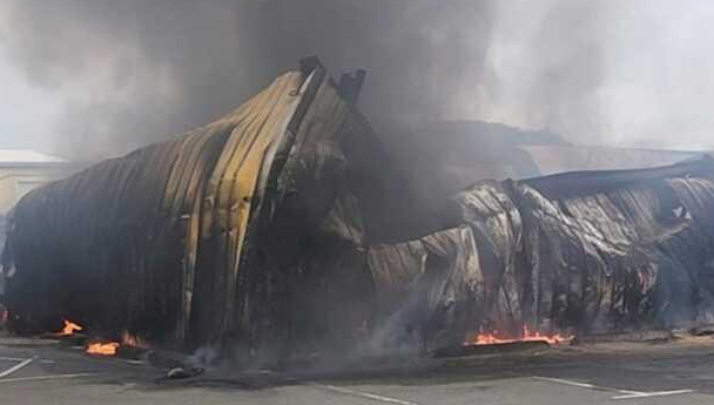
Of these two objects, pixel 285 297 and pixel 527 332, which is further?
pixel 527 332

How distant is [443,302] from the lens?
11.6 metres

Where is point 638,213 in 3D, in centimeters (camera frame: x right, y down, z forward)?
(429, 16, 1423)

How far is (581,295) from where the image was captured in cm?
1300

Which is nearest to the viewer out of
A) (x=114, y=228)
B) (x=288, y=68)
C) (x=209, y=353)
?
(x=209, y=353)

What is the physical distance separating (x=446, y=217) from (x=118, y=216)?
14.1 feet

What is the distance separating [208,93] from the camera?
58.0ft

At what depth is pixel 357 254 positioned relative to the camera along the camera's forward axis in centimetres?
1077

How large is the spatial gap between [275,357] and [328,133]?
2700 millimetres

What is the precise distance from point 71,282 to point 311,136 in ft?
16.7

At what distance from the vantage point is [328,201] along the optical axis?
1067 cm

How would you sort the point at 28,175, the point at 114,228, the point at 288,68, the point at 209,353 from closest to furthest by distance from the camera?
1. the point at 209,353
2. the point at 114,228
3. the point at 288,68
4. the point at 28,175

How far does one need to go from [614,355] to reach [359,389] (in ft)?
13.6

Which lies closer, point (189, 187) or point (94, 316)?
point (189, 187)

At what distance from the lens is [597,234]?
1350cm

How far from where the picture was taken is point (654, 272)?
13.6 m

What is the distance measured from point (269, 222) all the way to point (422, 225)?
252 centimetres

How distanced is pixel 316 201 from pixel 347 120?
130 cm

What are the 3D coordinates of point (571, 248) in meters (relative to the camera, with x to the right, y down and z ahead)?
(2.99, 0.64, 13.01)

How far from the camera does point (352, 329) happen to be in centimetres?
1092

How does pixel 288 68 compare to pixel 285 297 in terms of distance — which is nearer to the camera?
pixel 285 297

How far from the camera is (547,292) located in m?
12.7

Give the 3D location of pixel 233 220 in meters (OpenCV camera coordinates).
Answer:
(-1.37, 0.19, 10.26)
